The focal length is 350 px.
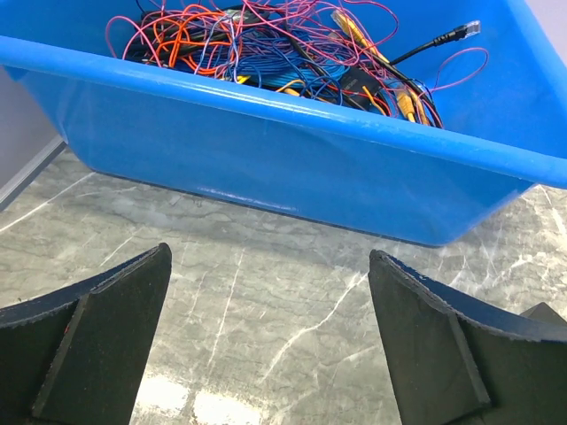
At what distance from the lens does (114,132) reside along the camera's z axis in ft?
0.788

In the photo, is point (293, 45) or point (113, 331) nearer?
point (113, 331)

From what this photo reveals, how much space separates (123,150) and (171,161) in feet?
0.121

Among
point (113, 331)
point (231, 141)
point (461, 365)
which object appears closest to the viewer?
point (461, 365)

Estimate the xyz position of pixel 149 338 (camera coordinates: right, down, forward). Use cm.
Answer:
(-4.9, 4.6, 12.7)

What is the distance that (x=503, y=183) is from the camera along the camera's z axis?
0.202 m

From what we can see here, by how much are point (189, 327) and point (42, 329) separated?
0.549ft

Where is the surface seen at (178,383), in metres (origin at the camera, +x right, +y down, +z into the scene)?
(-0.063, 0.102, 0.208)

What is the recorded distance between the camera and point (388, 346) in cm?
12.2

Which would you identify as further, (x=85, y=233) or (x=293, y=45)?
(x=293, y=45)

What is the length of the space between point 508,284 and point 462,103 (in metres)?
0.183

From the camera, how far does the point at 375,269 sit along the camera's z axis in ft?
0.458

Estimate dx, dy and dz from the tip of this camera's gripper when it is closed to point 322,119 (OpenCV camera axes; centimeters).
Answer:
(2.7, -6.7, 3.0)

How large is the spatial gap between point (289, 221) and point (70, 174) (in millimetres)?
191

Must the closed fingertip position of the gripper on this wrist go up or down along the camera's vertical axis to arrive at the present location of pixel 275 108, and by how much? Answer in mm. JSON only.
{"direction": "up", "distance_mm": 73}

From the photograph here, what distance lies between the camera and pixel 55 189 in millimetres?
283

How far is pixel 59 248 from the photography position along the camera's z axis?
0.825 ft

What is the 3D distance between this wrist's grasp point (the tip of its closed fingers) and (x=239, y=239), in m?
0.129

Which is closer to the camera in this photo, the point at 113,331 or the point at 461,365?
the point at 461,365

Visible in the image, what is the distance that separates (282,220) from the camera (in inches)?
11.48

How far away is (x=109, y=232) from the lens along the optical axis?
0.868 ft

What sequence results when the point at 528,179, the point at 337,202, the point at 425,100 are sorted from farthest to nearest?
the point at 425,100 > the point at 337,202 > the point at 528,179

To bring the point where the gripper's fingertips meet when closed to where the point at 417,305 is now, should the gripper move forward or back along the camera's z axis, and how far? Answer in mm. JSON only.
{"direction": "back", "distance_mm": 53}

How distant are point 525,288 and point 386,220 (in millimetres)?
132

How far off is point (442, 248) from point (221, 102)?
222 millimetres

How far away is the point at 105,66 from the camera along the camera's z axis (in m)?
0.182

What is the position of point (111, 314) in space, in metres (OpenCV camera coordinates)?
(-0.049, 0.029, 0.099)
